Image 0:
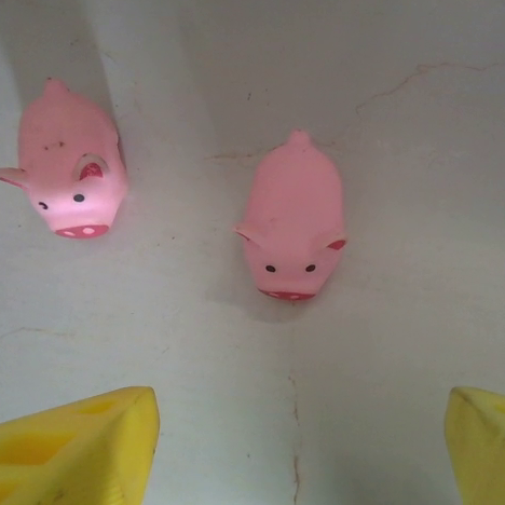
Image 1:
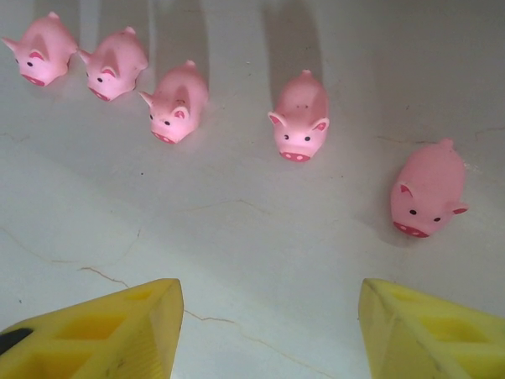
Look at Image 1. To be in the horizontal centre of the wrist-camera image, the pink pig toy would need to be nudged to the right.
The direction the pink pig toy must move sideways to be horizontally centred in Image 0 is right.
